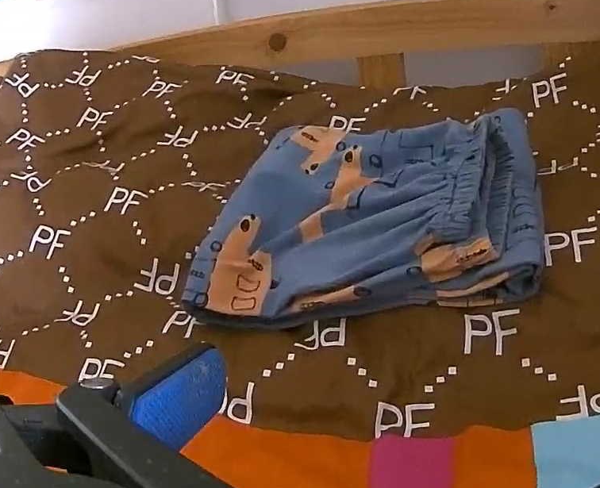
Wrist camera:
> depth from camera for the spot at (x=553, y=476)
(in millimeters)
The camera is 219 millimeters from the spot at (x=553, y=476).
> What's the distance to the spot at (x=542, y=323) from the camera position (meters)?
I'd say 0.296 meters.
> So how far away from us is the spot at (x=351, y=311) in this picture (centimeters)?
Around 34.0 centimeters.
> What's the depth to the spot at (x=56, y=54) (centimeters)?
The depth is 59.6 centimeters.
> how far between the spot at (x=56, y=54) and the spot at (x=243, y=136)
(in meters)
Just about 0.252 meters.
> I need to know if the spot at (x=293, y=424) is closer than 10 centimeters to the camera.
no
